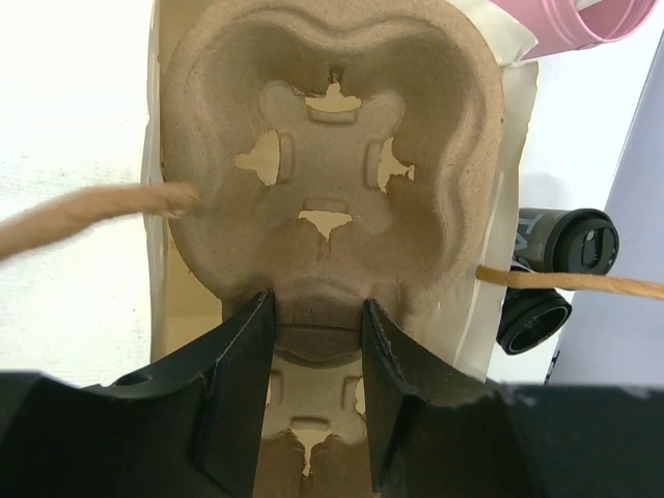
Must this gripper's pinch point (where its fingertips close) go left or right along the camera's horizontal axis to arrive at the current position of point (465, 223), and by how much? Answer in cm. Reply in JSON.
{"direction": "right", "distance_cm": 5.1}

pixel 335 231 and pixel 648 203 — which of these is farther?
pixel 648 203

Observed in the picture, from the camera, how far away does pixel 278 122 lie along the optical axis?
149 millimetres

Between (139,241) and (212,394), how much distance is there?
1.046 ft

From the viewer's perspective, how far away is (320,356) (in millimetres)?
151

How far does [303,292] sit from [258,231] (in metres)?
0.029

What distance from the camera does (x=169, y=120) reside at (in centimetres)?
12.5

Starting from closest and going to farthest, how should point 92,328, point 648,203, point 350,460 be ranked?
point 350,460 < point 92,328 < point 648,203

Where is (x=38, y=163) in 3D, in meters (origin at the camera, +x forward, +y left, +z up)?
(0.313, 0.226, 0.070)

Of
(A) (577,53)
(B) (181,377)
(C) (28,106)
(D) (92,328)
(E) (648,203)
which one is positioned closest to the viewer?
(B) (181,377)

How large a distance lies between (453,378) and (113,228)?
343mm

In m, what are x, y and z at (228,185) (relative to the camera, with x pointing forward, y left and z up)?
(0.140, 0.035, 0.023)

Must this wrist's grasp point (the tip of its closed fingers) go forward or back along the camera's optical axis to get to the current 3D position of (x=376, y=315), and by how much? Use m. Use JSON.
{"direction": "back", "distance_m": 0.034}

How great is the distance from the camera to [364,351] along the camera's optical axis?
11.7 centimetres

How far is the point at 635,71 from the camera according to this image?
52.1 centimetres

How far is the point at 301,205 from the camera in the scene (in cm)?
15.9

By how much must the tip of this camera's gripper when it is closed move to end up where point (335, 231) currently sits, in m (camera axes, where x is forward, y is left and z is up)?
(0.008, -0.007, 0.025)

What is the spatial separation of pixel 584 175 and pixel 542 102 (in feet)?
0.414

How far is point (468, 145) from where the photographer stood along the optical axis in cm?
12.9

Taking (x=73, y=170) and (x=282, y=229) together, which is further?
(x=73, y=170)

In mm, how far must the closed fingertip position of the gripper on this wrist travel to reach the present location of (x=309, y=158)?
53

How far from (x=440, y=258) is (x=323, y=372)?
6.4cm

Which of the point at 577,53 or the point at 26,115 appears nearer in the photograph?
the point at 26,115

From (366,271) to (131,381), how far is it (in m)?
0.095

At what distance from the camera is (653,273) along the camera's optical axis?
0.550 m

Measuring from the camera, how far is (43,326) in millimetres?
344

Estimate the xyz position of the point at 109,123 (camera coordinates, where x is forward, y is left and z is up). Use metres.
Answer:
(0.324, 0.177, 0.104)
